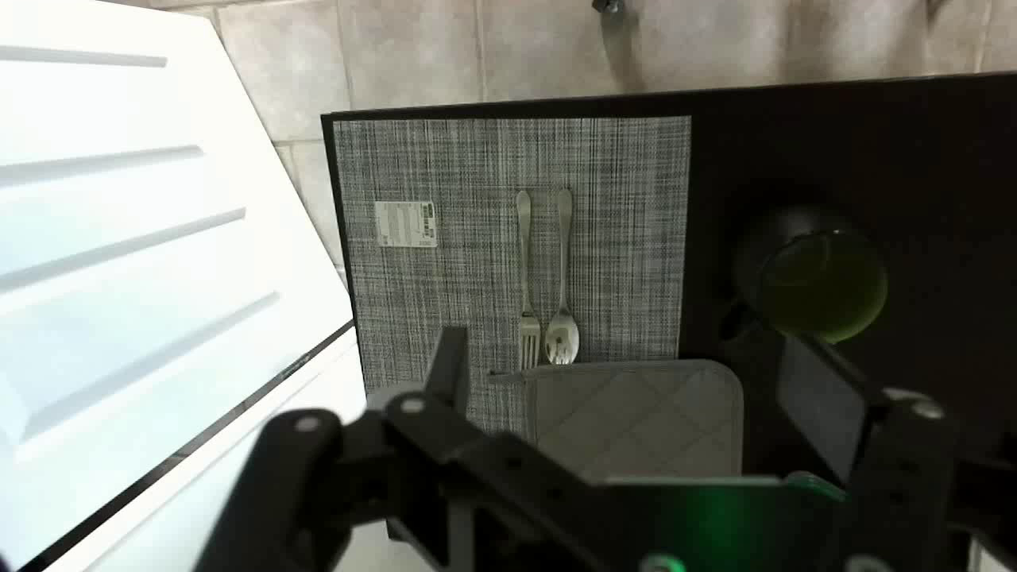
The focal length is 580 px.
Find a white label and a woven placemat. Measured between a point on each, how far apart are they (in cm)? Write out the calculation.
White label: pixel (407, 223), depth ~ 57.2 cm
Woven placemat: pixel (620, 175), depth ~ 51.1 cm
Difference across the image ~ 20.1 cm
Depth difference = 57.2 - 51.1 = 6.1 cm
Straight-line distance = sqrt(difference across the image**2 + depth difference**2) = sqrt(20.1**2 + 6.1**2) = 21.0 cm
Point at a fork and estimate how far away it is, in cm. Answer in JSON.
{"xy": [529, 338], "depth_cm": 57.7}
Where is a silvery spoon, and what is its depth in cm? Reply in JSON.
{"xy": [563, 338], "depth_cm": 56.3}
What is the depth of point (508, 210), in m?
0.545
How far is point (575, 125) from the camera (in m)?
0.504
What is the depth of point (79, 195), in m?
0.890
